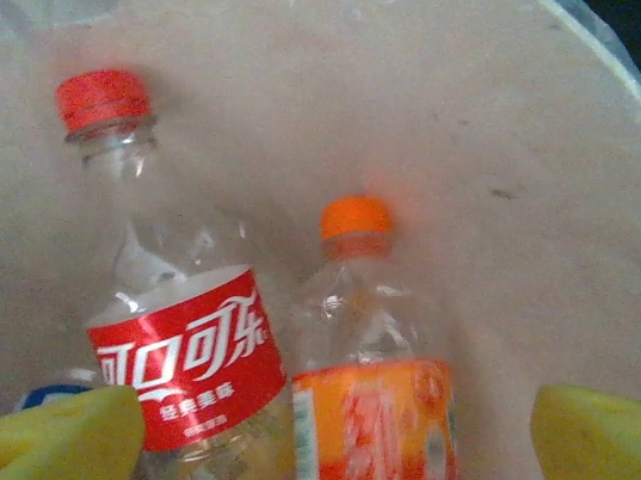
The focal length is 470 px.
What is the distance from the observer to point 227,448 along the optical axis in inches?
6.36

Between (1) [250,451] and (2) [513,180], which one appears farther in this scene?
(1) [250,451]

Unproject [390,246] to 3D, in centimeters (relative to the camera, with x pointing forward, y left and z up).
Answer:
(18.0, -2.7, -0.2)

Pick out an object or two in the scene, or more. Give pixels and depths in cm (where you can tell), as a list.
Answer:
- red-labelled bottle (184, 361): 15.9 cm
- orange-labelled bottle (370, 419)

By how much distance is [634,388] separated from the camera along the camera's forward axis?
0.106 meters

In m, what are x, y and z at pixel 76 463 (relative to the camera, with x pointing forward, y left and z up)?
(0.072, 0.037, -0.034)

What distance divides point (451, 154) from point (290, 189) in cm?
8.5

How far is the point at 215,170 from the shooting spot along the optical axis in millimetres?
203

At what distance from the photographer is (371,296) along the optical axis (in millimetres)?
170

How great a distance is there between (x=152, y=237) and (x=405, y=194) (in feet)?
0.309

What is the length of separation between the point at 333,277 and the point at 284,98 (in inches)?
2.63

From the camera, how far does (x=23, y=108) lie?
165 mm

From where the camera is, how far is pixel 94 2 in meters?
0.139

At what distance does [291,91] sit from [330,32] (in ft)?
0.110

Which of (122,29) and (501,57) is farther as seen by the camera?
(122,29)

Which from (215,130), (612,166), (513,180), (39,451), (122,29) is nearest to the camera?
(39,451)

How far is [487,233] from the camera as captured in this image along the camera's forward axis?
0.142 m

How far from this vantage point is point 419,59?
0.119 metres
